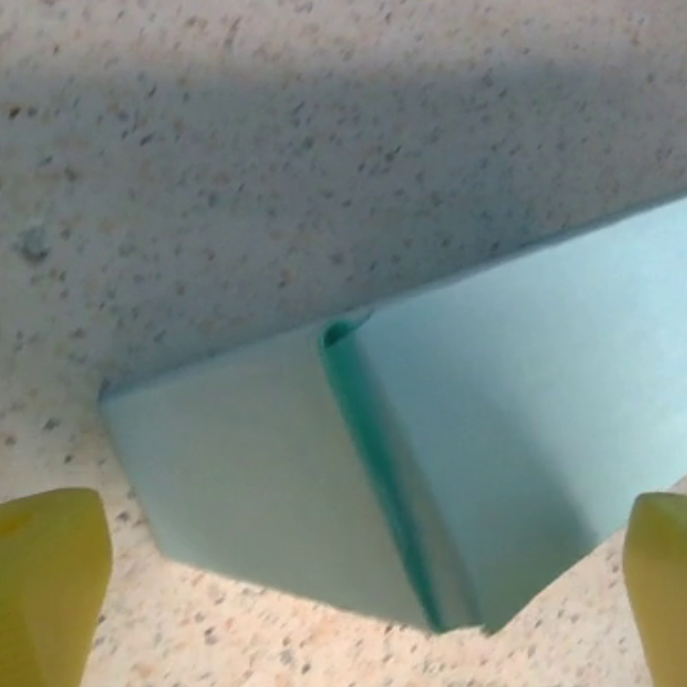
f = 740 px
| lateral gap from the gripper to the paper box seen at (546, 392) | 2.5 centimetres to the right |
| forward reach from fingertips to the paper box seen at (546, 392) | 1.7 centimetres |
